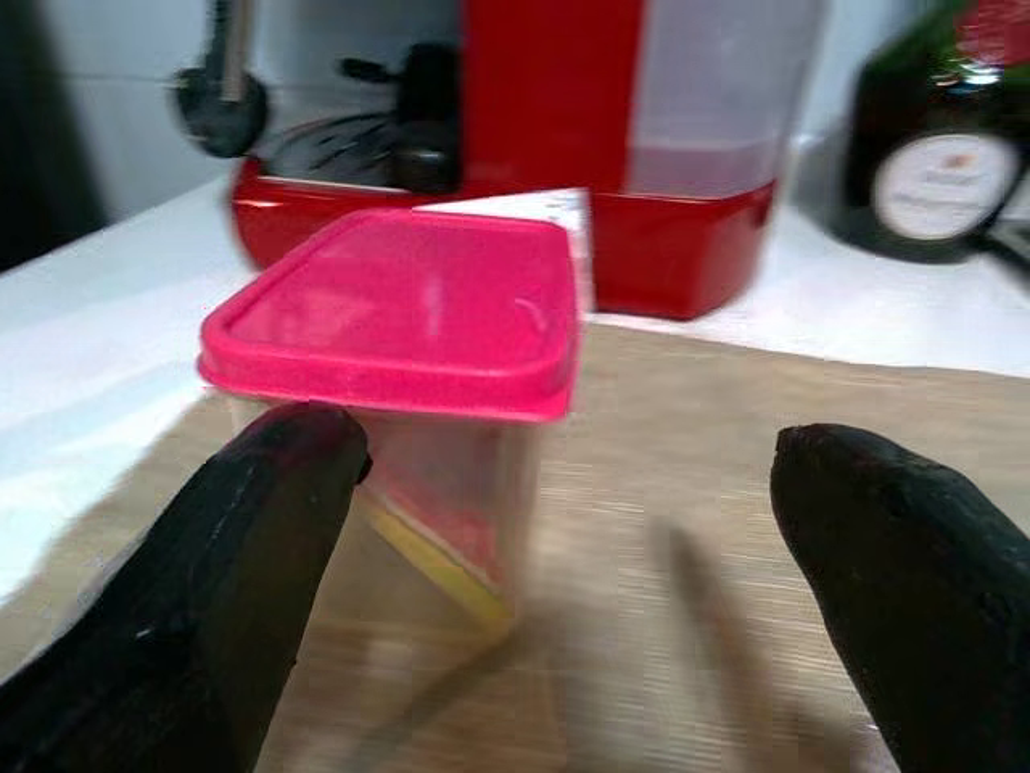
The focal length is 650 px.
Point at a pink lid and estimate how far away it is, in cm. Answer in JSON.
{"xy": [383, 289], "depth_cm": 13.1}
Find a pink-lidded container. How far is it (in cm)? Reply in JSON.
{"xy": [366, 342], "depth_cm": 11.0}
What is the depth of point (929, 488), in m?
0.071
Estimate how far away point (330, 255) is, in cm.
15.0
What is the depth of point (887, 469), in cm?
7.7
